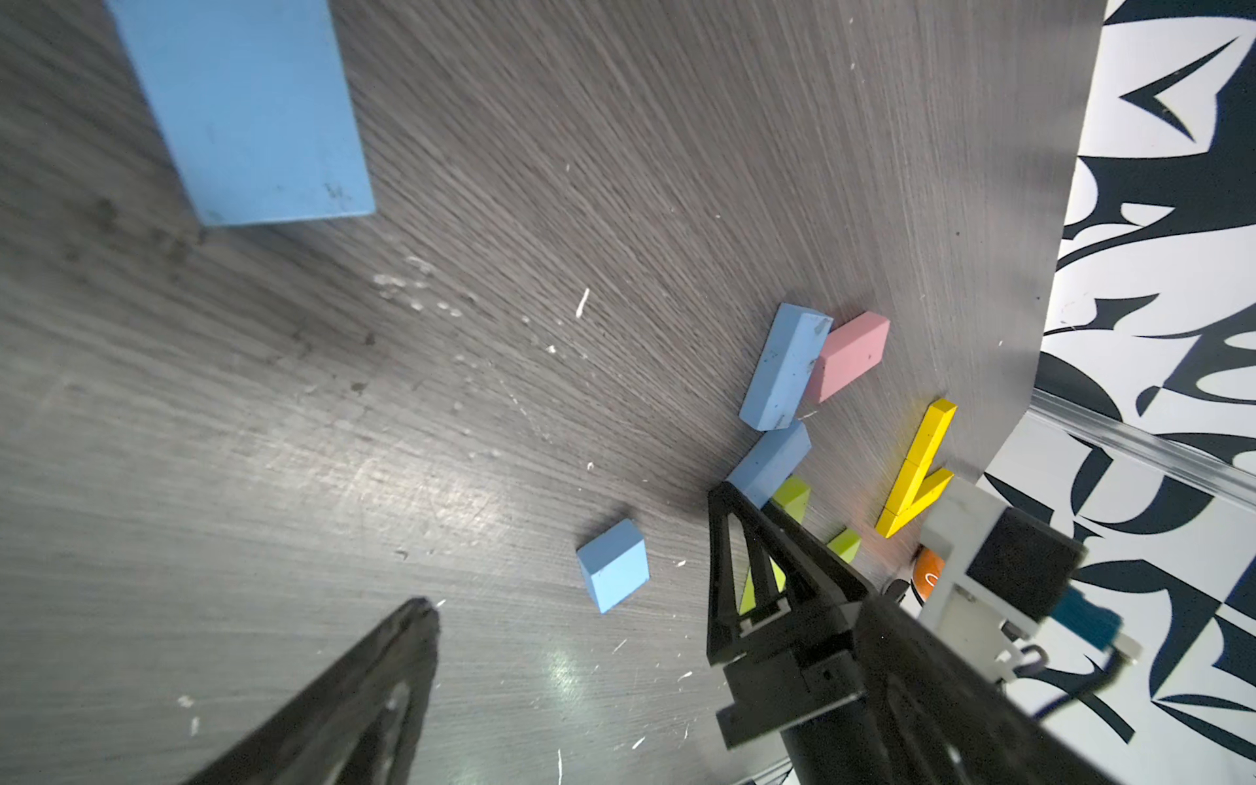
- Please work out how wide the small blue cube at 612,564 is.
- 3.1 cm
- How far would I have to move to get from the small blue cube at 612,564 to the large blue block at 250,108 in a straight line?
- 17.9 cm
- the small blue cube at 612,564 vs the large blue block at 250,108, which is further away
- The small blue cube
